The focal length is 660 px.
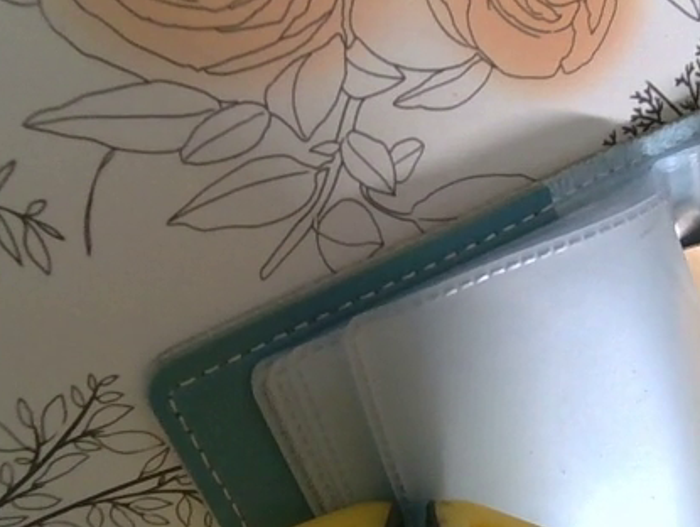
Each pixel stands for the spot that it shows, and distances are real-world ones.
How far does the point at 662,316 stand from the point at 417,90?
0.051 metres

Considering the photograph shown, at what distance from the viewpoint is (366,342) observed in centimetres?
8.6

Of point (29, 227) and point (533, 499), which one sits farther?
point (533, 499)

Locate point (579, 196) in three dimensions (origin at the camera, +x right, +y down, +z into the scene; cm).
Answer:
(3.3, -1.0, 9.3)

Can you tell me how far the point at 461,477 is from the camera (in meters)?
0.092

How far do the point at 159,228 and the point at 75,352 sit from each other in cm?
1.7

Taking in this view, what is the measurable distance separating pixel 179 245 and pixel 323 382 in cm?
2.5

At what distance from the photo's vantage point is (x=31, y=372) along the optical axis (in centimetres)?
7.7

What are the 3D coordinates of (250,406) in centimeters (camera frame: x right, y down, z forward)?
(-1.3, 1.8, 8.6)

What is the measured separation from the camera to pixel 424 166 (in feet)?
0.280

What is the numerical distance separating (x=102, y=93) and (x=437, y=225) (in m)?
0.043

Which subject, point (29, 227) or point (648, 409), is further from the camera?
point (648, 409)

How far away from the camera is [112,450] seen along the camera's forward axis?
0.082 metres

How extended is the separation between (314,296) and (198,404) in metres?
0.020

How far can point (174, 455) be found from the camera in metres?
0.085

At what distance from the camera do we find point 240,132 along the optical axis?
0.255ft

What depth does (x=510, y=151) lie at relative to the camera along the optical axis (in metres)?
0.089

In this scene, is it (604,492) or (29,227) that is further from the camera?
(604,492)

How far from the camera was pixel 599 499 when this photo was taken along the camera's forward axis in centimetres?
9.9

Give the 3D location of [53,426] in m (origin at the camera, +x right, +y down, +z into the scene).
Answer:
(-0.035, 0.019, 0.079)
